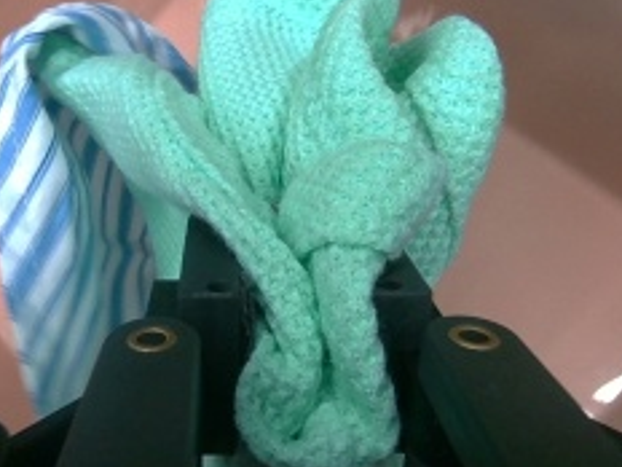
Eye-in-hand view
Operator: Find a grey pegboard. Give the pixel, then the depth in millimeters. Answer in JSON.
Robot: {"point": null, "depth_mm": null}
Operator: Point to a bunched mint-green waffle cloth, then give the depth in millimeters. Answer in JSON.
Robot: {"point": [341, 189], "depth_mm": 90}
